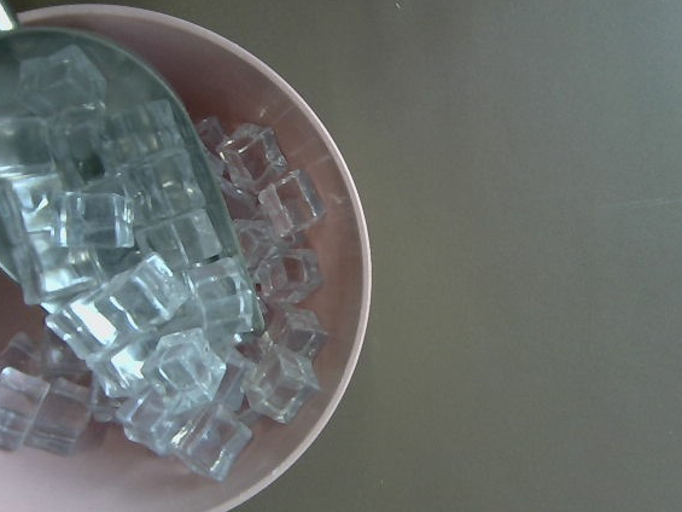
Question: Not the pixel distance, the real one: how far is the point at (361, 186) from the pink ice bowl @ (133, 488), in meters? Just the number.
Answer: 0.184

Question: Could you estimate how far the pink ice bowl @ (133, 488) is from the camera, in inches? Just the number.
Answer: 9.5

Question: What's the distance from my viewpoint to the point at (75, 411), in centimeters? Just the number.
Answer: 25.0

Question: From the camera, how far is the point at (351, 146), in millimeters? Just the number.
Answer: 308

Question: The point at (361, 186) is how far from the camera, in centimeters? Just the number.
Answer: 31.0

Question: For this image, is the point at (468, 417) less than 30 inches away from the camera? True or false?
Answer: true

